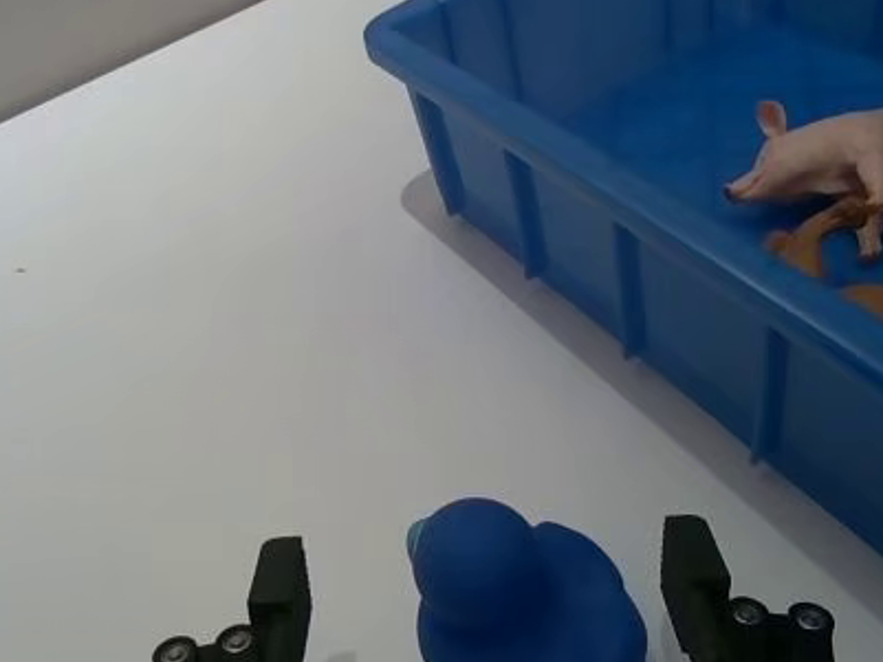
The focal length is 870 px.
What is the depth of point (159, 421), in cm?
27.4
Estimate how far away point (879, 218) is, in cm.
24.8
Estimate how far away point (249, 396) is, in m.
0.273
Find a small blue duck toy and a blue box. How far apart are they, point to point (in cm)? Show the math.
Small blue duck toy: at (533, 641), depth ≈ 16.7 cm
Blue box: at (589, 69), depth ≈ 32.9 cm
Offset in the image plane ≈ 15.2 cm
Depth offset = 32.9 − 16.7 = 16.2 cm
Total distance = √(offset in the image plane² + depth offset²) = √(15.2² + 16.2²) = 22.2 cm
